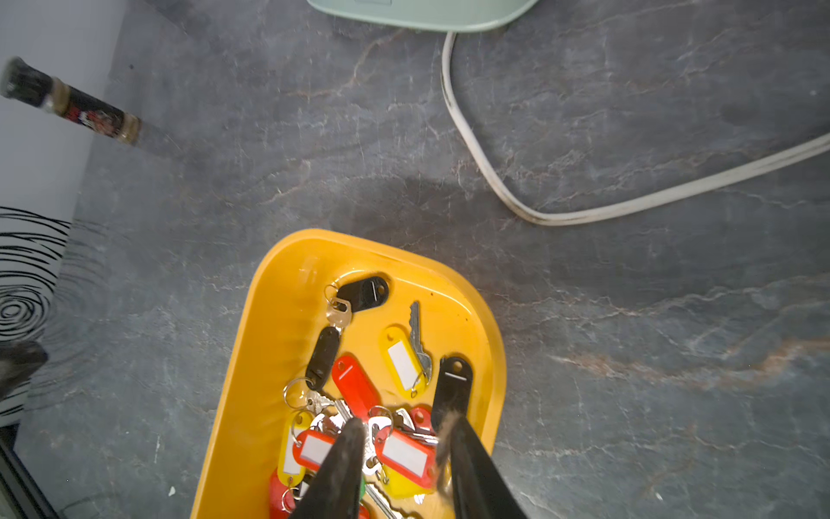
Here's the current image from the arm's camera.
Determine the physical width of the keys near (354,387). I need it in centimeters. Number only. 2.4
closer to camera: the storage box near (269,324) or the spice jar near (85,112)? storage box
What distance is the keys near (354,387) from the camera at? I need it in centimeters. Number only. 21.9
